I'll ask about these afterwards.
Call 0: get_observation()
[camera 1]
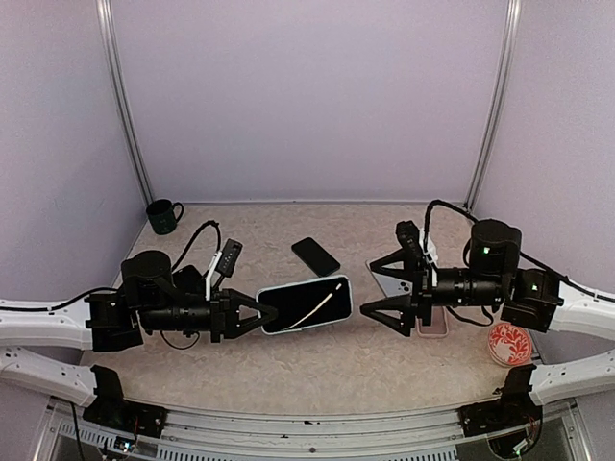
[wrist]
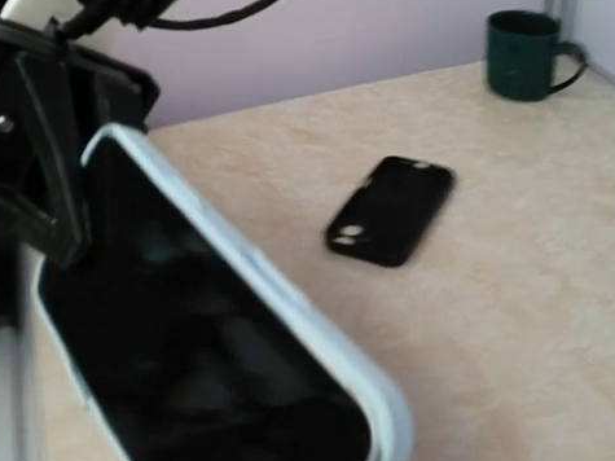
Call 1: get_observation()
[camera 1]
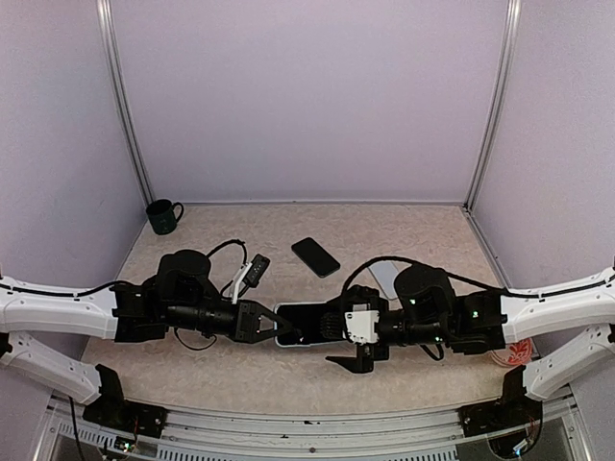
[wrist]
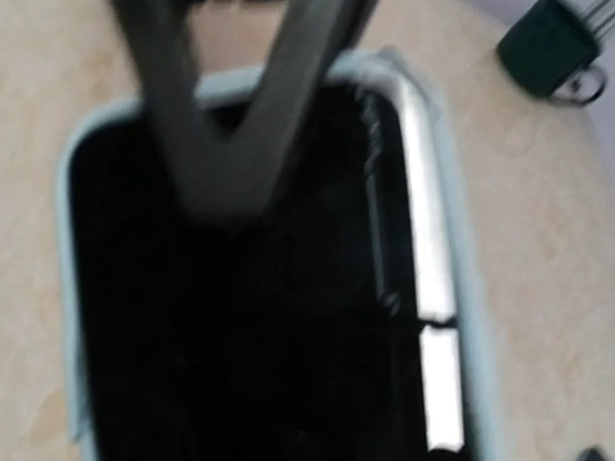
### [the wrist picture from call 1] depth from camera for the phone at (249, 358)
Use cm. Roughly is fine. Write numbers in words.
Eleven centimetres.

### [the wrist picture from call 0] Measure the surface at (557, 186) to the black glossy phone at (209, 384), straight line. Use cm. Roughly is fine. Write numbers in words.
Fifty-four centimetres.

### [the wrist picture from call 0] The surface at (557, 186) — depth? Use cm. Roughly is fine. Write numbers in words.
Sixty-two centimetres.

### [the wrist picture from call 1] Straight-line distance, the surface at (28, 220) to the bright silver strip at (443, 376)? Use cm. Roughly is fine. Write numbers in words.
Twenty-four centimetres.

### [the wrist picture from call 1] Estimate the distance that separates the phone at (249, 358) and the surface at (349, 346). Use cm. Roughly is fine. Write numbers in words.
Two centimetres.

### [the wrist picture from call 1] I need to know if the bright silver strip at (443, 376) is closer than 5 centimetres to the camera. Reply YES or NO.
NO.

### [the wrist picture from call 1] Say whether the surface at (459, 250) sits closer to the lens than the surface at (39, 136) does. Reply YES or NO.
YES.

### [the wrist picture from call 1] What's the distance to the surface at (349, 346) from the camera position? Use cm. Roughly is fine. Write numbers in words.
Eleven centimetres.

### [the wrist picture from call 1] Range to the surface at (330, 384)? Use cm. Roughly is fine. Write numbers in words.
Eleven centimetres.

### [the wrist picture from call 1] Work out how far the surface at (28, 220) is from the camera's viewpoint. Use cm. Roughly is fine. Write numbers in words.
Twenty-nine centimetres.

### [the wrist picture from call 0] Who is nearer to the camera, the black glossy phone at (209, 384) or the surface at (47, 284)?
The black glossy phone at (209, 384).

